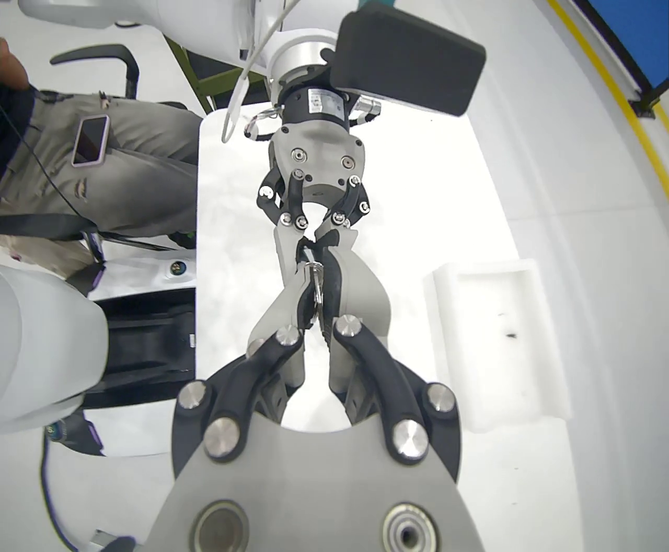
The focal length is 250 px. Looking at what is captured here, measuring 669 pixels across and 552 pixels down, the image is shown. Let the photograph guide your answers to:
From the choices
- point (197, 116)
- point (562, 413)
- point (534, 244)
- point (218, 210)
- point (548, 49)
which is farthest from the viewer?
point (548, 49)

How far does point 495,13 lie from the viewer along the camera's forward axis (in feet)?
4.850

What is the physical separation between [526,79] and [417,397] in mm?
2070

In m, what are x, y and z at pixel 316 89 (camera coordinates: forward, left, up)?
(0.187, 0.004, 0.137)

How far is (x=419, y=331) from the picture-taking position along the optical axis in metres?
0.425

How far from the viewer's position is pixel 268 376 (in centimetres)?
7.4

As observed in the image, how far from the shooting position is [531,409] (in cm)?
36.7

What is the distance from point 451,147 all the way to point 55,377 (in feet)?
2.558

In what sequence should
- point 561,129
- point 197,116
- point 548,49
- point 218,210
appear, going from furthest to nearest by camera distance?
point 548,49 > point 561,129 > point 197,116 > point 218,210

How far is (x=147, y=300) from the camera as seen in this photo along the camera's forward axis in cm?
73.4

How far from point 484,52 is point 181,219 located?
0.688 m

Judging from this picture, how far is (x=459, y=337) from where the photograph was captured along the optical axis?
378mm

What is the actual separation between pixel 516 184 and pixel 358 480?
1.528 m

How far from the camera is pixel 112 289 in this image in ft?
2.443

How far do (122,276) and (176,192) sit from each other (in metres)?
0.356

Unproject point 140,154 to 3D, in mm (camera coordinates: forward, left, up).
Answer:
(621, 464, 289)

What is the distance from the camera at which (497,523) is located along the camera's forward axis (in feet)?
1.111

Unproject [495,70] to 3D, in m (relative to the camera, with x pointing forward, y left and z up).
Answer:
(1.347, -1.030, 1.168)

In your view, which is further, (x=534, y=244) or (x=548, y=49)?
(x=548, y=49)

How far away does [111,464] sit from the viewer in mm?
927

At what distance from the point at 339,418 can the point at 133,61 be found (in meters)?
1.028

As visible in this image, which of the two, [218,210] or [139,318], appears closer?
[218,210]

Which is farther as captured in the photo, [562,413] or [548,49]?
[548,49]
